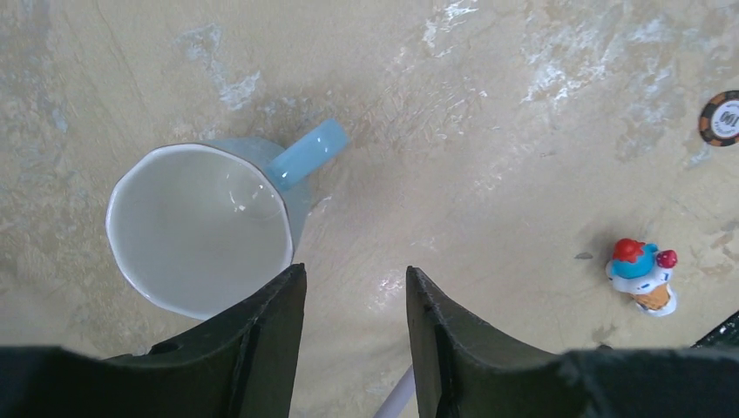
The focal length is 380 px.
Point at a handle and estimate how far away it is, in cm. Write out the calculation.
Location: (322, 144)
Edge pixels: (272, 181), (342, 129)
Size in pixels = √((342 - 272)² + (181 - 129)²) = 87 px
Physical size ≈ 4.0 cm
Depth = focal length × physical size / size in pixels = 380 × 4.0 / 87 = 17.5 cm
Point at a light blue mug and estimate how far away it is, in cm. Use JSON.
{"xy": [242, 186], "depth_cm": 26.6}
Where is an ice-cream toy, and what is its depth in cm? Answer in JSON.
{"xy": [640, 266], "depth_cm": 26.4}
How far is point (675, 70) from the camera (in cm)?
26.0
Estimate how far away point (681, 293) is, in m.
0.31
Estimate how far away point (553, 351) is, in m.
0.32
